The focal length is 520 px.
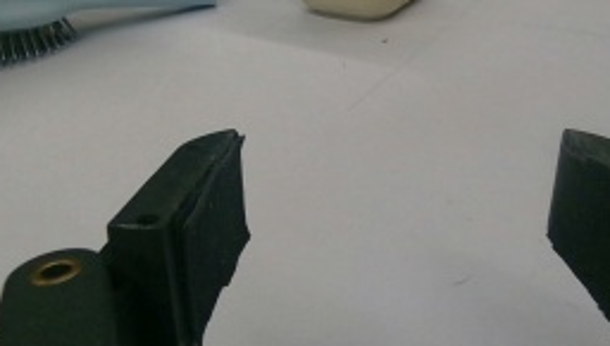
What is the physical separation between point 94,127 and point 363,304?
0.189 meters

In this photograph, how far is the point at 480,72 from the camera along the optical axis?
0.901 ft

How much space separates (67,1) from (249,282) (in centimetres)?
29.4

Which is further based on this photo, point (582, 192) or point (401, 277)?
point (401, 277)

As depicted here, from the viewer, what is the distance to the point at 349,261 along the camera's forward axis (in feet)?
0.605

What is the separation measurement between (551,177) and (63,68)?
0.313 meters

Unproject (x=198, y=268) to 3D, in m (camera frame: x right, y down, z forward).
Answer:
(-0.016, 0.014, 0.080)

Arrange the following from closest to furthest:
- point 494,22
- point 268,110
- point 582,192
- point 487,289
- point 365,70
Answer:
1. point 582,192
2. point 487,289
3. point 268,110
4. point 365,70
5. point 494,22

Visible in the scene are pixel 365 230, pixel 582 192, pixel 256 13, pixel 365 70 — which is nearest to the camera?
pixel 582 192

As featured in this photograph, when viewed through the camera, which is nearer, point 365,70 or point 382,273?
point 382,273

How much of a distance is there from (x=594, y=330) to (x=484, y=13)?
248 millimetres

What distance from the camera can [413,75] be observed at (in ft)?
0.930

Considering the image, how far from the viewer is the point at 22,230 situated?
0.227 m

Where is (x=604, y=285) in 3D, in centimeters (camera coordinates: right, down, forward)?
(5.0, 1.9, 8.2)

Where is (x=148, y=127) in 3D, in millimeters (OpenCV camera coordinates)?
(-81, -24, 279)

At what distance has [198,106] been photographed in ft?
0.953

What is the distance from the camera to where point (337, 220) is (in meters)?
0.201

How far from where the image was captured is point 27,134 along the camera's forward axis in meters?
0.292

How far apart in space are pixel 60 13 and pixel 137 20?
0.057m

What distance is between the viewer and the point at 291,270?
0.185 m

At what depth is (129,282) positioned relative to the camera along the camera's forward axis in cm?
7.3

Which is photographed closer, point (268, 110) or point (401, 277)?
point (401, 277)

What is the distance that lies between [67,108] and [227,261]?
0.255m
